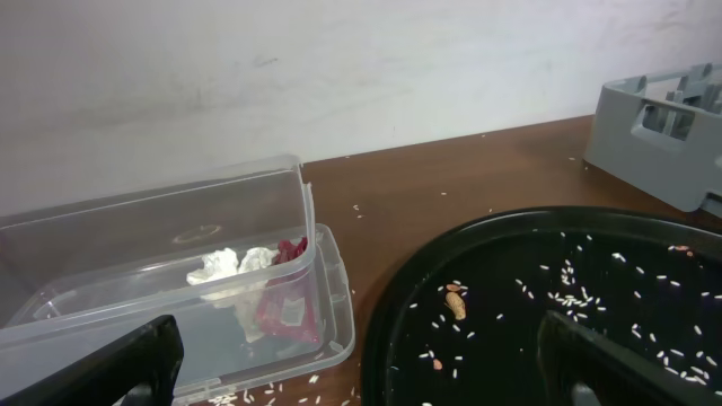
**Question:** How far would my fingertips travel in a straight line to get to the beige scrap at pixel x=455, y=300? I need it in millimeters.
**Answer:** 235mm

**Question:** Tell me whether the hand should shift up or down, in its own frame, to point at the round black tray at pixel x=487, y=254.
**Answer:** down

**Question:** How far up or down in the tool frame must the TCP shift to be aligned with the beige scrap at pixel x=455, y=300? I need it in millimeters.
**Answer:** down: 139mm

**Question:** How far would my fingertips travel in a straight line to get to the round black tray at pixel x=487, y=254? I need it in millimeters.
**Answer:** 291mm

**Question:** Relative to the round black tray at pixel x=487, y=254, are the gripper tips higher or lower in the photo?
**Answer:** lower

